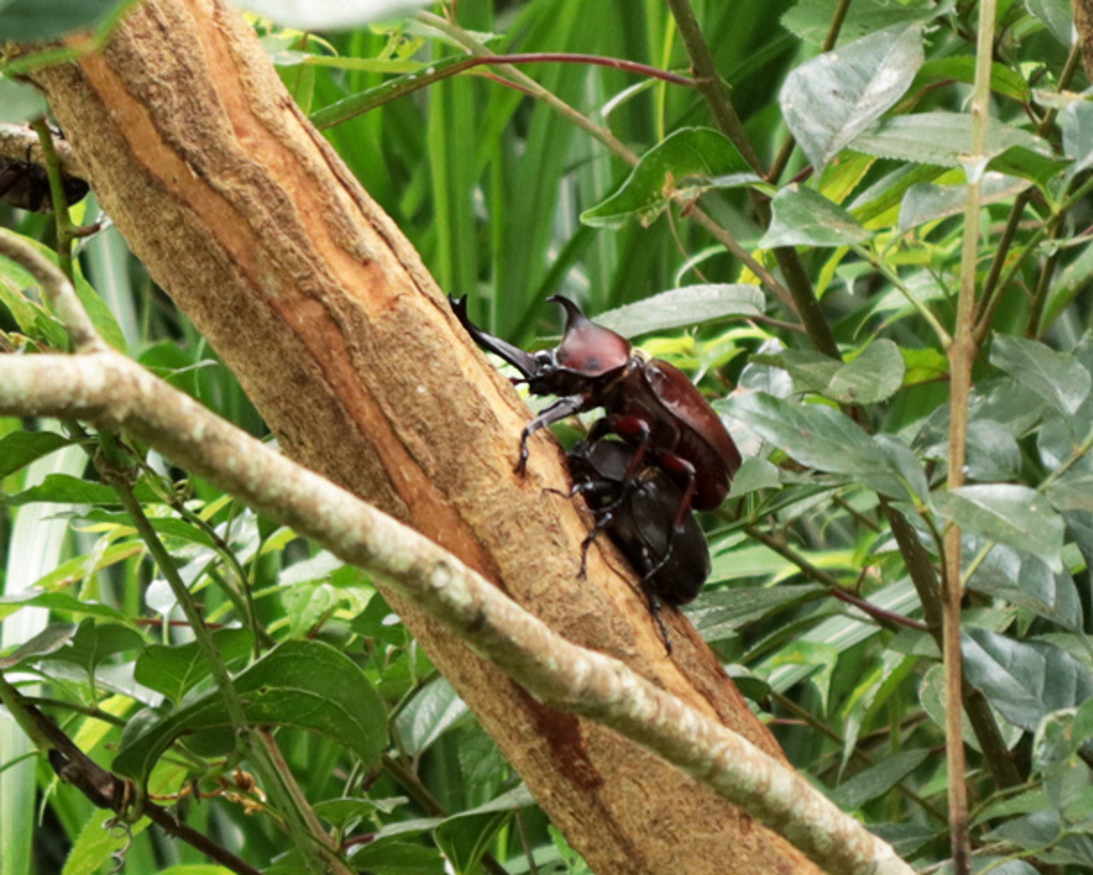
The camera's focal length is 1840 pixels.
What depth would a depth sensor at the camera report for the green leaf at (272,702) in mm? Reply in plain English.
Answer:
The distance from the camera to the green leaf at (272,702) is 351 millimeters.
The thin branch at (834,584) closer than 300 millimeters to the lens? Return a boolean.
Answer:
False
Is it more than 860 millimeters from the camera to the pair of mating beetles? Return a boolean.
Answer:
False
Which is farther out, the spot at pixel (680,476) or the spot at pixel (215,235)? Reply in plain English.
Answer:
For the spot at pixel (680,476) versus the spot at pixel (215,235), the deeper object is the spot at pixel (680,476).
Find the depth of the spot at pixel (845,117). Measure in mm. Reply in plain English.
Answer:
The z-distance from the camera to the spot at pixel (845,117) is 330 millimeters.
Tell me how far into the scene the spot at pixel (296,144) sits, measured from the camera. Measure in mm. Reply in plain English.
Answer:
The spot at pixel (296,144) appears at a camera distance of 328 millimeters.
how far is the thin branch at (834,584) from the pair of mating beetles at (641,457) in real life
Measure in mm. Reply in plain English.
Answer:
From the pair of mating beetles at (641,457) to the thin branch at (834,584) it is 73 millimeters.
